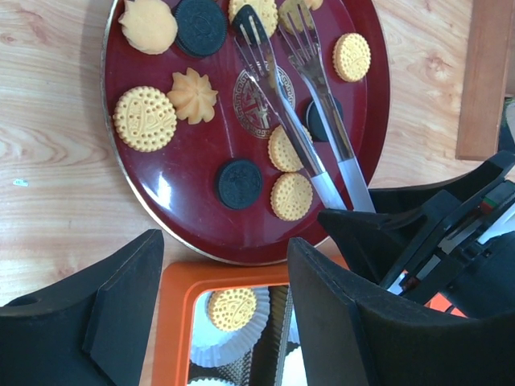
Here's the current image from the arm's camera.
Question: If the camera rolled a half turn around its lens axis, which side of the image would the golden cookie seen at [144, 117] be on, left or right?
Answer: right

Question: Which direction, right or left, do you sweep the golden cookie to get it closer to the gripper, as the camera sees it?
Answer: right

